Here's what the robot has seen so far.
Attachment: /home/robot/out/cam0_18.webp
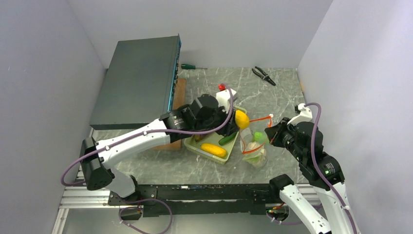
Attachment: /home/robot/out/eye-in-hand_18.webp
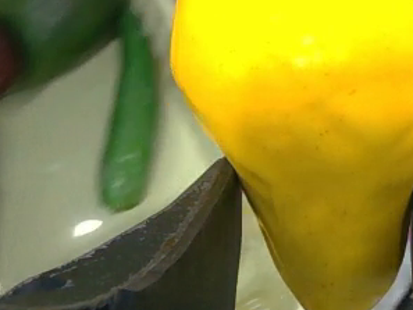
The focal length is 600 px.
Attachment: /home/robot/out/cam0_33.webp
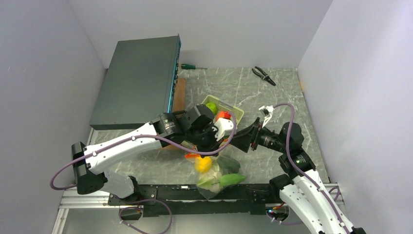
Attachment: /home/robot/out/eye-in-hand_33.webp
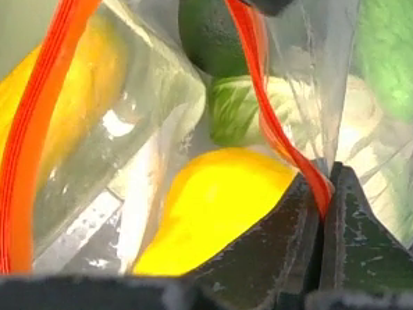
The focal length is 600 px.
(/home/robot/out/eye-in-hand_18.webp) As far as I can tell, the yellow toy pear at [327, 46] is 4 inches from the camera.
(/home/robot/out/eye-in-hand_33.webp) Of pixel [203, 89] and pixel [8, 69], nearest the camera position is pixel [203, 89].
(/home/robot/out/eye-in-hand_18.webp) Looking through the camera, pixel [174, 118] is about 16 inches away.
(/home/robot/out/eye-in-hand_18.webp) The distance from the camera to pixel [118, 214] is 15 inches.
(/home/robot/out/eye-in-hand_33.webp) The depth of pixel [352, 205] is 4 inches.
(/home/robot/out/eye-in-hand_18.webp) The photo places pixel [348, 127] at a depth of 4 inches.
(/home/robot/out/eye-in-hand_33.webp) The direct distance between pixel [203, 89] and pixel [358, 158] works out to 3 inches.
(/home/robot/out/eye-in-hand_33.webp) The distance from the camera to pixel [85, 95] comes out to 13 inches.
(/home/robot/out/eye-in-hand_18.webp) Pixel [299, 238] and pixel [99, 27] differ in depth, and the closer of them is pixel [299, 238].
